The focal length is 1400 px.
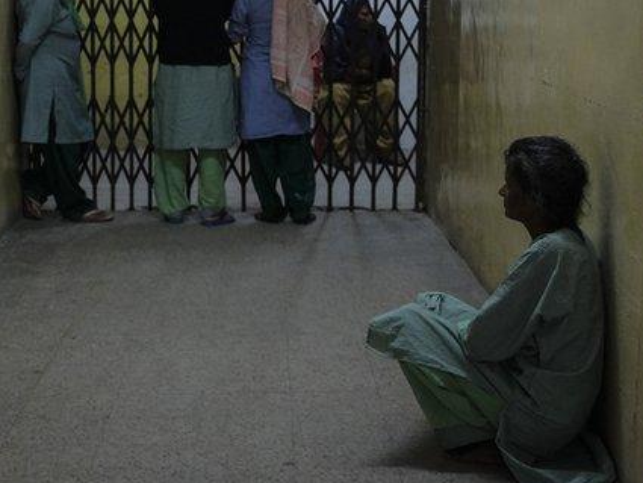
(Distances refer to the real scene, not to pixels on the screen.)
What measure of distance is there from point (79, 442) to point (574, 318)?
1.43 m

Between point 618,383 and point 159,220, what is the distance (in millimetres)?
4383

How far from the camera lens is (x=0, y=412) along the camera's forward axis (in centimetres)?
425

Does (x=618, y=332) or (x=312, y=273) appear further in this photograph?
(x=312, y=273)

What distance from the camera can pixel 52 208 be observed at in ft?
26.4

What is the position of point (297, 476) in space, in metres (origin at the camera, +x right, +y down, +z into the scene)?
(-0.07, 0.62, 3.77)

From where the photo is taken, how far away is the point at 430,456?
394 cm

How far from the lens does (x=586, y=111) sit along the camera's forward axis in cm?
401

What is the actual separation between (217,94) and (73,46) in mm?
813

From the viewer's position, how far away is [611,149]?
12.1 ft

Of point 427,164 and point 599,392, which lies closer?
point 599,392

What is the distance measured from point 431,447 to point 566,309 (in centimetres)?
65

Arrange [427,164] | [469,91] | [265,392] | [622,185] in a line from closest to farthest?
[622,185] → [265,392] → [469,91] → [427,164]

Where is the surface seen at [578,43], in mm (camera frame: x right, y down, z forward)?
(749, -580, 4129)

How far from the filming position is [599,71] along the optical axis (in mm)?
3845

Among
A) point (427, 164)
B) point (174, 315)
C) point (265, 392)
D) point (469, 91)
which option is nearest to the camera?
point (265, 392)

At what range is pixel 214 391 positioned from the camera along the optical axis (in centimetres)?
452

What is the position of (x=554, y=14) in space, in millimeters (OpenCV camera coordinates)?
(738, -722, 4482)

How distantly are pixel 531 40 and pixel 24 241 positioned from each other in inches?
124

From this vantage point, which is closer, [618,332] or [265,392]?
[618,332]

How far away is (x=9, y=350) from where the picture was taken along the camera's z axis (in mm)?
4953

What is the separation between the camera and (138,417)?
4.23 m

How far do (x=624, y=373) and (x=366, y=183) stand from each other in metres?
6.17
